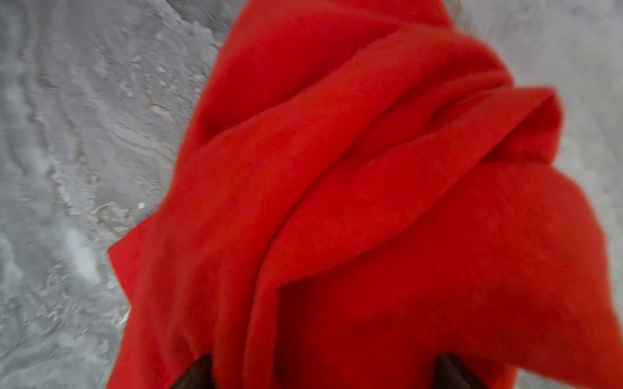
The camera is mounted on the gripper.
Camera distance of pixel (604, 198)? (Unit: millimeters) 154 mm
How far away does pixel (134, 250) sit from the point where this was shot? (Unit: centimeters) 14.9 cm
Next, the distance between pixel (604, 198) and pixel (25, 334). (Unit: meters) 0.348 m
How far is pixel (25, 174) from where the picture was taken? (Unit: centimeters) 16.3 cm
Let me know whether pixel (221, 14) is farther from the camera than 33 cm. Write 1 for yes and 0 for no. 0
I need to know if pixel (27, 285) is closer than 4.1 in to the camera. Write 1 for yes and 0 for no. 0
